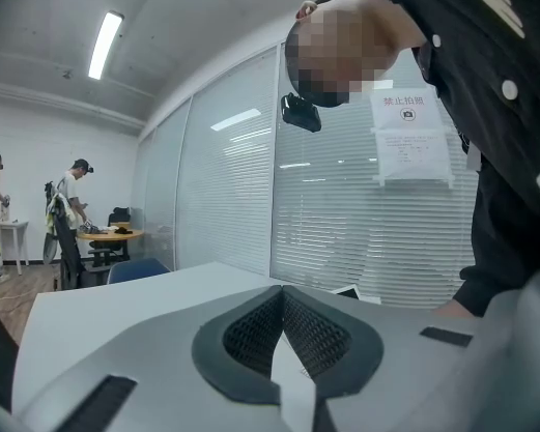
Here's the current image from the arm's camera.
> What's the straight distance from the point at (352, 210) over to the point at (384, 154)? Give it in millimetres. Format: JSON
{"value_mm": 282}
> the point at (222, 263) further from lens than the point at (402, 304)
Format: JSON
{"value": true}
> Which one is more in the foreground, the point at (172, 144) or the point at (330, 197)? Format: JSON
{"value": "point at (330, 197)"}
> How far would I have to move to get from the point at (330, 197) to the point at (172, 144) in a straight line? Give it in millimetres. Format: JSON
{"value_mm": 1868}
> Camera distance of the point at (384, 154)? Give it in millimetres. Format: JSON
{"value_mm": 536}
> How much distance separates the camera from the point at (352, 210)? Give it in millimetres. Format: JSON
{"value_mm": 630}
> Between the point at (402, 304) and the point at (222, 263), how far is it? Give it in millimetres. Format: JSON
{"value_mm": 1085}
